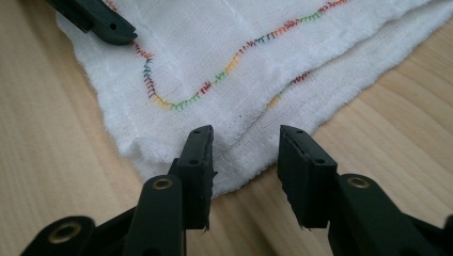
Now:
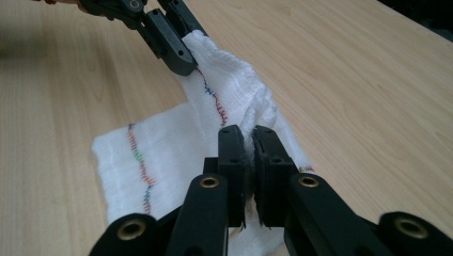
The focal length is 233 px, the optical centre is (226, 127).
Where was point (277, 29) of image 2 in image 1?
out of view
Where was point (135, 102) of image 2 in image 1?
out of view
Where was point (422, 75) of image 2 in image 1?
out of view
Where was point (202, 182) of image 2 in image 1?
on the gripper
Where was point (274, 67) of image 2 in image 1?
out of view
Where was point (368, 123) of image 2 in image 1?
out of view
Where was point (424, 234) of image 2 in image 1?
on the gripper
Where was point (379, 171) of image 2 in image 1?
out of view
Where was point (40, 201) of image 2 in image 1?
[32, 76]
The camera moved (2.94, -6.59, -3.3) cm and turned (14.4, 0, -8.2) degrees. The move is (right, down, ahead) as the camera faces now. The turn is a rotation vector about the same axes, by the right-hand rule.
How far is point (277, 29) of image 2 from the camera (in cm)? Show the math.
Match in image 1: out of view, so can't triangulate
Depth ~ 33.3 cm
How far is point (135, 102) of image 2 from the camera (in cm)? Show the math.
Match in image 1: out of view, so can't triangulate
Depth ~ 23.3 cm
